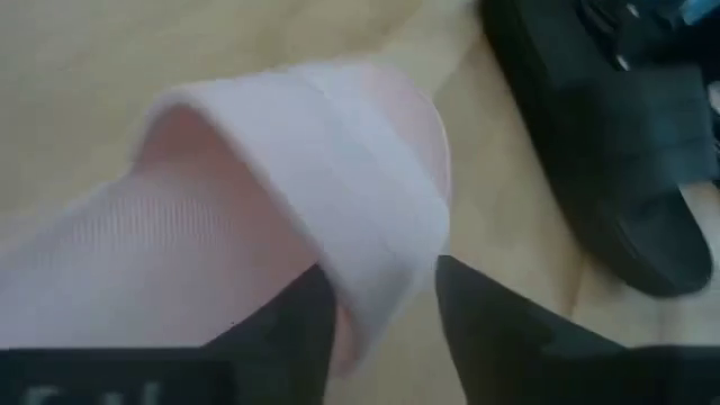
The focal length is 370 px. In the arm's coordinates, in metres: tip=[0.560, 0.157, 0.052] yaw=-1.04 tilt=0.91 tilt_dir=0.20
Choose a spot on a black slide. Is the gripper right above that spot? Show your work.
Black slide: pixel (619, 123)
Where the gripper would land: (380, 274)
Gap right in the picture: about 0.159 m
Gap up in the picture: about 0.111 m
Picture right, in the arm's axes = (cos(yaw), sin(yaw)) = (cos(-1.04), sin(-1.04)) = (0.506, -0.862)
Picture up, in the arm's axes = (-sin(yaw), cos(yaw)) = (0.862, 0.506)
Move = gap right * picture right + gap up * picture up = 0.159 * (0.506, -0.862) + 0.111 * (0.862, 0.506) = (0.176, -0.081) m
Goal = tip + move = (0.560, 0.157) + (0.176, -0.081) = (0.736, 0.076) m
Length of the move = sqrt(0.176^2 + (-0.081)^2) = 0.194 m
Lined up (within 0.02 m)? 0.194 >= 0.02, so no
